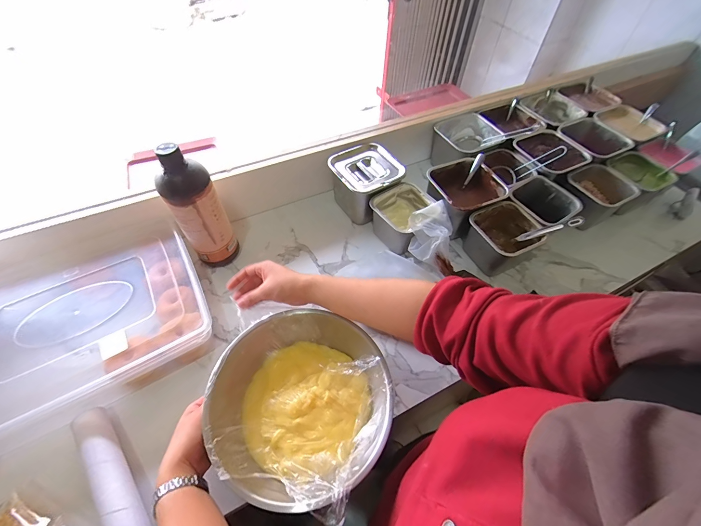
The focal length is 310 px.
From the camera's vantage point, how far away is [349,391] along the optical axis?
44.8 centimetres

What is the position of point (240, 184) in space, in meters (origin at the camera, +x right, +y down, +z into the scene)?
(-0.286, -0.204, 0.812)

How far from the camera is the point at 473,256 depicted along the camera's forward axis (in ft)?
2.091

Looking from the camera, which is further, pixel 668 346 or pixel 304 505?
pixel 304 505

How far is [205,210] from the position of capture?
1.703ft

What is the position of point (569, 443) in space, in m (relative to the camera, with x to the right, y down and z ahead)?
(0.127, 0.105, 0.180)

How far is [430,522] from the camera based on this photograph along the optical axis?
0.229m

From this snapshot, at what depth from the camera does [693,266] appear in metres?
1.059

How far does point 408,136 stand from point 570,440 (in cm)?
80.0

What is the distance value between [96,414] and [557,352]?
22.83 inches

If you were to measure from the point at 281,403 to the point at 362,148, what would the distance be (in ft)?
1.804

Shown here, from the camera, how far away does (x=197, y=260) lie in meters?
0.626

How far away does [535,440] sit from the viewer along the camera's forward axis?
190mm

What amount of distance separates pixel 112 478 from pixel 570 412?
0.512 metres

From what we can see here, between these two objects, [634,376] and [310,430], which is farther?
[310,430]

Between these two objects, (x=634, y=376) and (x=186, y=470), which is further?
(x=186, y=470)

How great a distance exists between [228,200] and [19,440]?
0.582 m

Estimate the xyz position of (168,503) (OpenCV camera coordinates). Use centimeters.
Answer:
(-19.0, 25.1, 32.4)

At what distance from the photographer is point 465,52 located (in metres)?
1.776

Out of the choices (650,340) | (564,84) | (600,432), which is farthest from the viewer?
(564,84)

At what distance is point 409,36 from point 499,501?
6.341 ft

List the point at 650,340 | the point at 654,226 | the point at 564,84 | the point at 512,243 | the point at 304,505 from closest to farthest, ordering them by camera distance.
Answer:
the point at 650,340
the point at 304,505
the point at 512,243
the point at 654,226
the point at 564,84

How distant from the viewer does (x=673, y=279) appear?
3.632 ft
